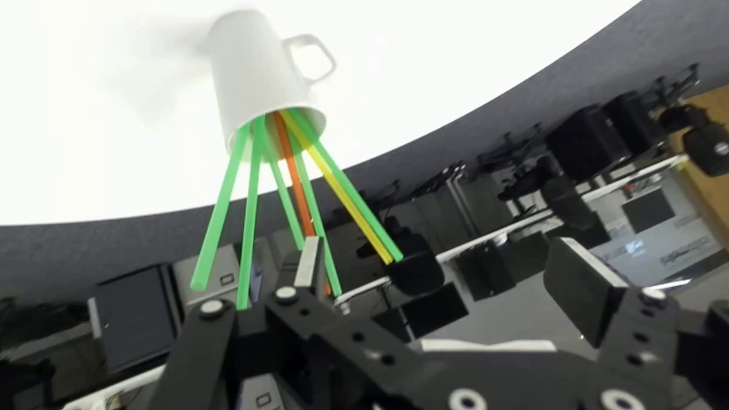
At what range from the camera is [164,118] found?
427mm

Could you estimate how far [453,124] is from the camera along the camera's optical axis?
2.860 m

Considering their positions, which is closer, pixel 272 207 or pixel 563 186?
pixel 272 207

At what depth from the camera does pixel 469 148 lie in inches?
137.51

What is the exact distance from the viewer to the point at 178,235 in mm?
2616

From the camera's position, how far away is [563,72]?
111.11 inches

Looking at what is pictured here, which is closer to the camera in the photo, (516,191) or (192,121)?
(192,121)

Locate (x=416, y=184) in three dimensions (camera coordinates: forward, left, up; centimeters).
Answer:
(381.0, -48.3, 19.5)

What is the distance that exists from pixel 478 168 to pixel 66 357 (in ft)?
12.752

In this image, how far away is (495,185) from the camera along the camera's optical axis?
4348 millimetres

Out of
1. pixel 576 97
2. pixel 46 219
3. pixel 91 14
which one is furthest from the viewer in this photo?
pixel 576 97

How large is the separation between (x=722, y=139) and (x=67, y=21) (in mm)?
4944

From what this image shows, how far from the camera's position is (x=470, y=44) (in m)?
0.536

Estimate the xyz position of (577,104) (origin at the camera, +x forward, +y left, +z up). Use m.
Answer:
(3.644, -1.880, 0.894)

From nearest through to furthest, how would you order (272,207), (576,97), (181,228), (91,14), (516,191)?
(91,14), (181,228), (272,207), (576,97), (516,191)

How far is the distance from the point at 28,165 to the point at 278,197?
8.034 feet

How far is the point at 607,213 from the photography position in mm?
4441

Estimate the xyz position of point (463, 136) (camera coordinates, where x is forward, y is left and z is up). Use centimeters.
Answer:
(318.2, -76.8, 53.3)

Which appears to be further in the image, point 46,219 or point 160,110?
point 46,219

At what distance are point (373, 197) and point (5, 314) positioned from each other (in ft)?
8.928

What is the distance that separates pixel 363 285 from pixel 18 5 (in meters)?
3.223

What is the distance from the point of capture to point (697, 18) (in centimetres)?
294.4

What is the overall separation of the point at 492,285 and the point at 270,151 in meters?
3.388
